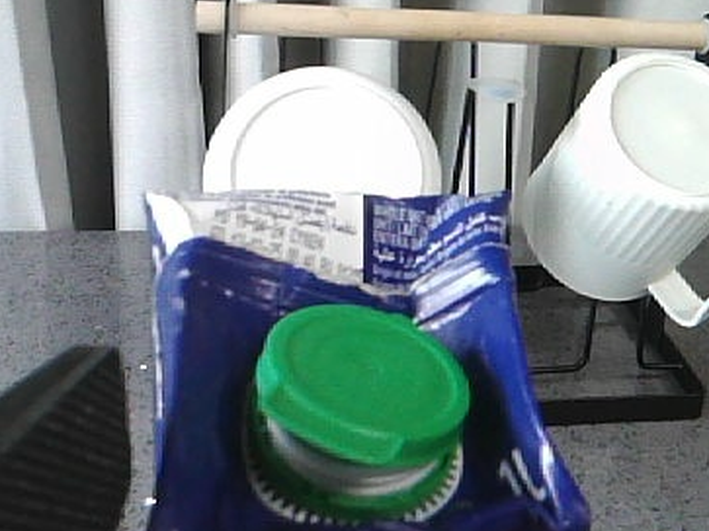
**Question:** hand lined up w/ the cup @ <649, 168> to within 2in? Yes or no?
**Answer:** no

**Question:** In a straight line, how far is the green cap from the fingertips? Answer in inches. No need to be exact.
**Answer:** 1in

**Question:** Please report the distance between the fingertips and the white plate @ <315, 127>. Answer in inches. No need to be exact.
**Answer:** 10in

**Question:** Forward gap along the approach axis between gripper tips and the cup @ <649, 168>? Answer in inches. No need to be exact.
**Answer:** 10in

